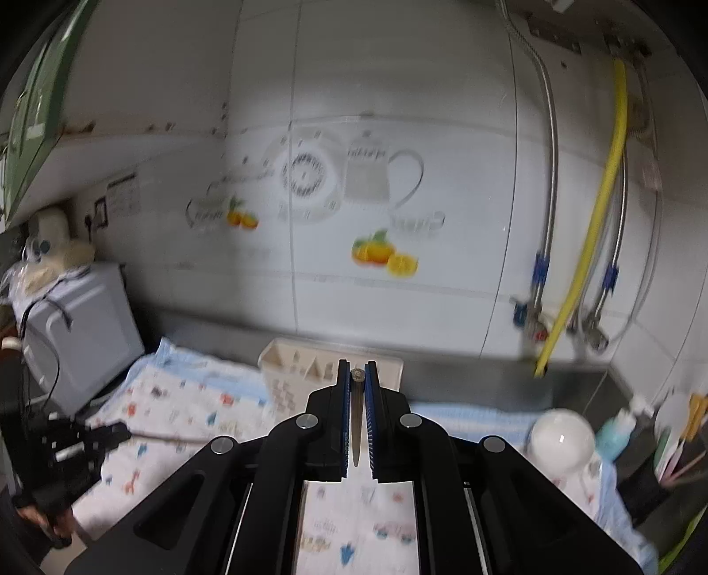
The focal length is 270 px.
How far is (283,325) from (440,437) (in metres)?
0.459

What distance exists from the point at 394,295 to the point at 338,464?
37.3 cm

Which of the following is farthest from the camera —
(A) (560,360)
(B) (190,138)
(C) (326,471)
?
(A) (560,360)

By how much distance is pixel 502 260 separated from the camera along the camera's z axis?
362 mm

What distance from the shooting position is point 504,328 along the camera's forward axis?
1.331 feet

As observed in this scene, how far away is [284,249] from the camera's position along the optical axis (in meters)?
0.433

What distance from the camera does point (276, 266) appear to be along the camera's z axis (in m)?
0.449

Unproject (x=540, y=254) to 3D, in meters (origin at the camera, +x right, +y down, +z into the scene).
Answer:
(0.265, -0.066, 0.317)

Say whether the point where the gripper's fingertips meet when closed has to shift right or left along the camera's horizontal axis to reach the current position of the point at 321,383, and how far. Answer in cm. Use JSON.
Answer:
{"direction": "left", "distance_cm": 4.1}

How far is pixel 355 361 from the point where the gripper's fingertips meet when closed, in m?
0.262

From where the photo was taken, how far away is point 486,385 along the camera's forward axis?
1.414 ft

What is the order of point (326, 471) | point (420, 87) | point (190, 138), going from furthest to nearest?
point (190, 138) → point (420, 87) → point (326, 471)

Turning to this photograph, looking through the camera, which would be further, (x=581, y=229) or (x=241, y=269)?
(x=241, y=269)

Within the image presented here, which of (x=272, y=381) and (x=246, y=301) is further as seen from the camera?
(x=246, y=301)

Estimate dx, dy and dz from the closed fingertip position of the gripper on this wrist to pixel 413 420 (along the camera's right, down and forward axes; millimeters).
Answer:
(17, -1, -54)

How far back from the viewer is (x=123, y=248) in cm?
52.6

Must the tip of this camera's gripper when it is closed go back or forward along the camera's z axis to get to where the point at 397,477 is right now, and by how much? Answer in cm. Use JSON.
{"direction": "back", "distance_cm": 6.6}

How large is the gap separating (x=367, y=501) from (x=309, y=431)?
0.335m

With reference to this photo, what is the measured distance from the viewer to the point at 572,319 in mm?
354

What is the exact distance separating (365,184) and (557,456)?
53.3 cm

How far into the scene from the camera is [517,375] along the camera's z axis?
16.15 inches

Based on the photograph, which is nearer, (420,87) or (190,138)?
(420,87)

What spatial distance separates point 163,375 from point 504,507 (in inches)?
26.18

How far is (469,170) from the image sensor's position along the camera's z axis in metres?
0.322

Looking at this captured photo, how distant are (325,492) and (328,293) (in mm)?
314

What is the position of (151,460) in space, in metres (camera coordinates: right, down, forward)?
(-0.339, 0.268, 0.304)

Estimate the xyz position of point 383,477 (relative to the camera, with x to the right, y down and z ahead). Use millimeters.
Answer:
(8, 49, 64)
